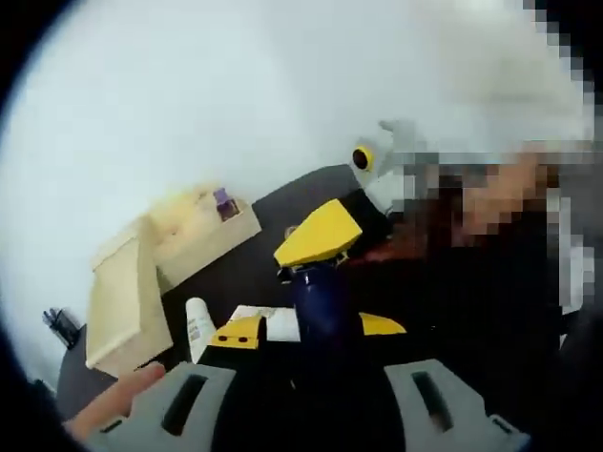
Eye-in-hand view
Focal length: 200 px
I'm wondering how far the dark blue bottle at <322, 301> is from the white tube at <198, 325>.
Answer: 158mm.
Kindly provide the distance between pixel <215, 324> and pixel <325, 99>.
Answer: 636mm.
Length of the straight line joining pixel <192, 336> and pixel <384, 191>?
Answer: 221mm.
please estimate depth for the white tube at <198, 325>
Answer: 178mm.
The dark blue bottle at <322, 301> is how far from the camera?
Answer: 103mm.
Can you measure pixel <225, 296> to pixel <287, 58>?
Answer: 710mm.
